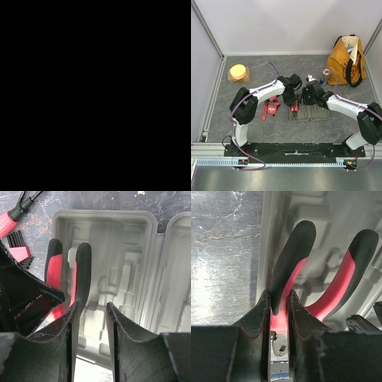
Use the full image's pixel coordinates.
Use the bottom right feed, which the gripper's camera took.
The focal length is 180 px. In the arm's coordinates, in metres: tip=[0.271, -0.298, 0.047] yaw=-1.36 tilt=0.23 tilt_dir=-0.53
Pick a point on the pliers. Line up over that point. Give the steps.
Pliers: pixel (337, 283)
Where the gripper would land: (280, 295)
Gap right in the picture ≈ 0.037 m
Gap up in the picture ≈ 0.026 m
Picture right, in the arm's axes = (cos(yaw), sin(yaw)) = (cos(-1.36), sin(-1.36)) = (0.209, -0.978)
Picture up, in the arm's axes = (-sin(yaw), cos(yaw)) = (0.978, 0.209)
Move = gap right · picture right + gap up · picture up = 0.037 · (0.209, -0.978) + 0.026 · (0.978, 0.209) = (0.033, -0.031) m
Goal = tip + move = (0.271, -0.298) + (0.033, -0.031) = (0.304, -0.329) m
Length of the move = √(0.033² + (-0.031)²) = 0.045 m
Already lined up (within 0.02 m)? 0.045 ≥ 0.02, so no
